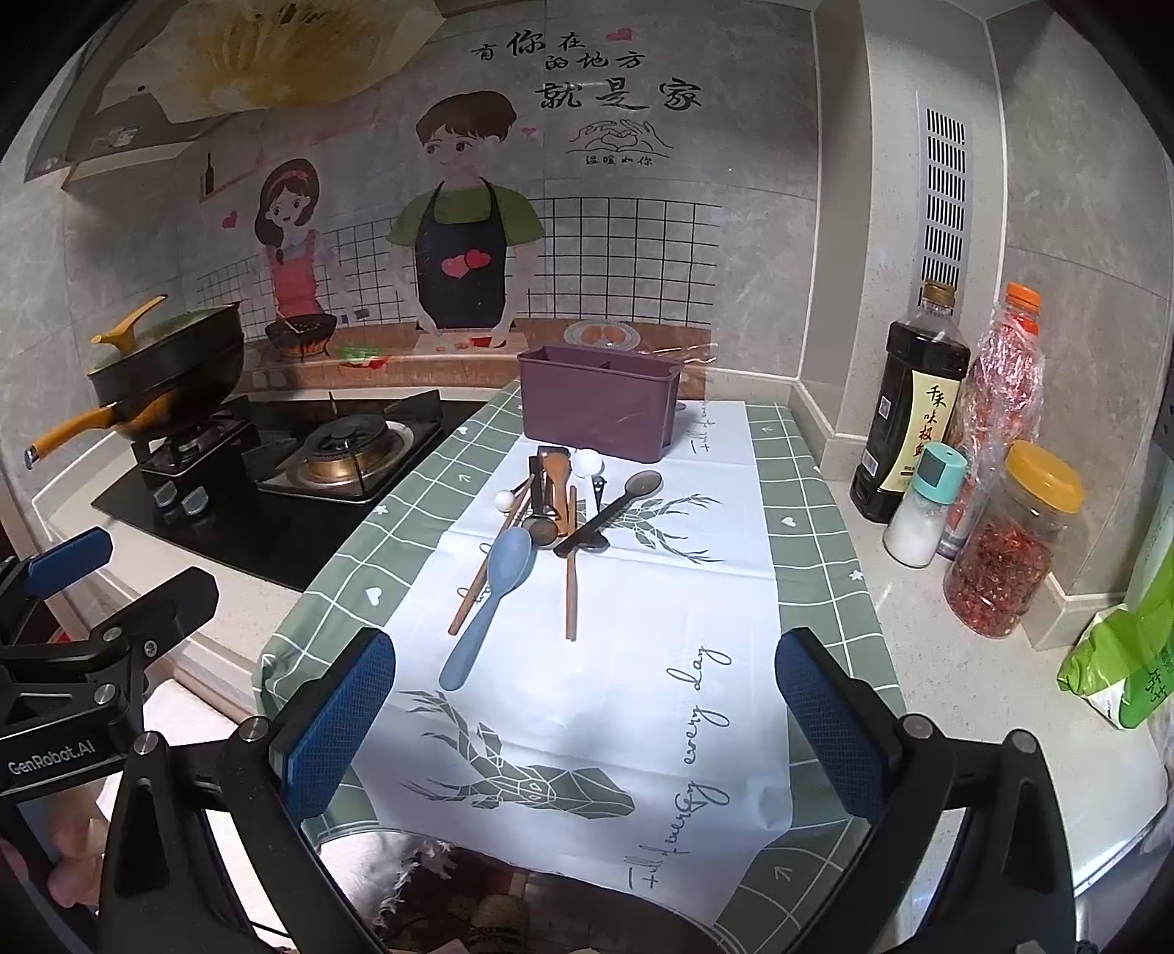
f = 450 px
Let me know the depth of the salt shaker near (910, 538). Use cm. No need to be exact. Write numbers in words.
Answer:
Thirty-six centimetres.
Let me know the depth of the black ladle near (646, 481). Use cm. No need to be exact. Write numbers in words.
Answer:
Forty-eight centimetres.
Let me know the depth of the purple utensil holder. Use cm. No need to be exact. Write numbers in words.
Answer:
Fifty centimetres.
Let me know the depth of the soy sauce bottle near (927, 362). Use cm. No need to be exact. Write numbers in words.
Answer:
Thirty-two centimetres.
